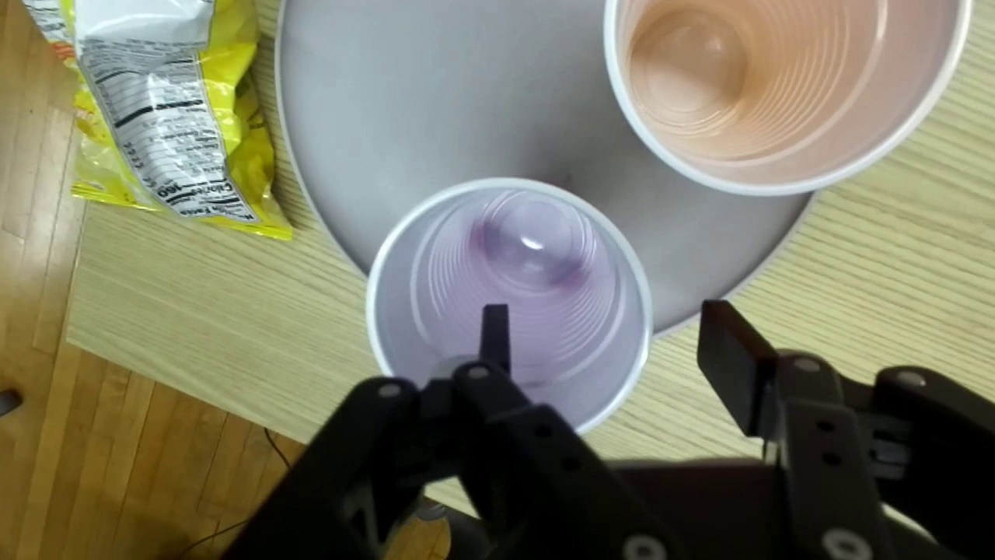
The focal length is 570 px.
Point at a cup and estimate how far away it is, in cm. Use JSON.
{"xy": [775, 90], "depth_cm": 24.0}
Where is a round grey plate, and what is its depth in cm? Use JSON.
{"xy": [444, 92], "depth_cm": 28.4}
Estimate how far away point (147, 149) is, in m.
0.26
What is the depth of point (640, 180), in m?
0.28
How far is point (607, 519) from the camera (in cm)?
7.4
